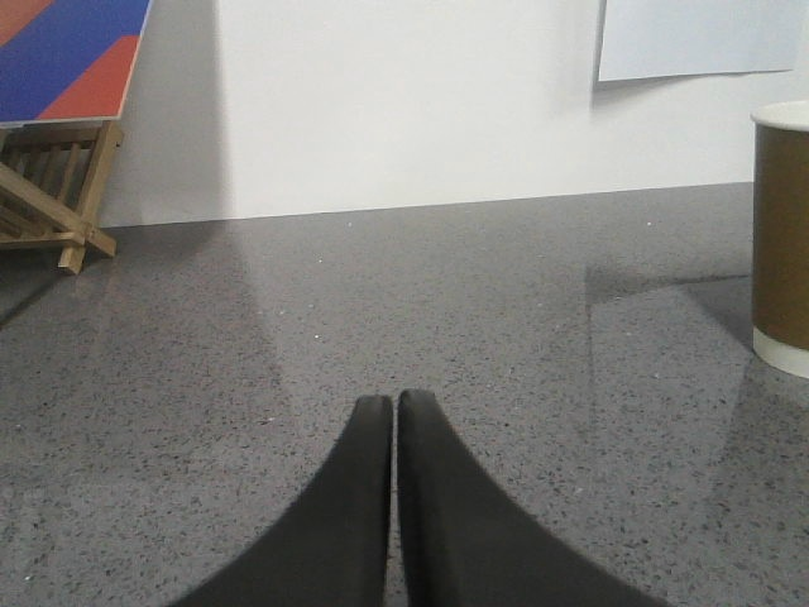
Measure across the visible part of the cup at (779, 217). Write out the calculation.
Actual size ~ 13.7 cm
Opposite edges: (779, 104), (779, 369)
Size in pixels = 369 - 104 = 265 px
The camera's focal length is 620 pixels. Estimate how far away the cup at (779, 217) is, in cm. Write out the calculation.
Depth = focal length * actual size / size in pixels = 620 * 13.7 / 265 = 32.1 cm
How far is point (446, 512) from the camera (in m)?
0.08
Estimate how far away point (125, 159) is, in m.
0.68
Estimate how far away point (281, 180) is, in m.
0.69
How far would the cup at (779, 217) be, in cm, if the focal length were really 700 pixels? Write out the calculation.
Depth = focal length * actual size / size in pixels = 700 * 13.7 / 265 = 36.2 cm
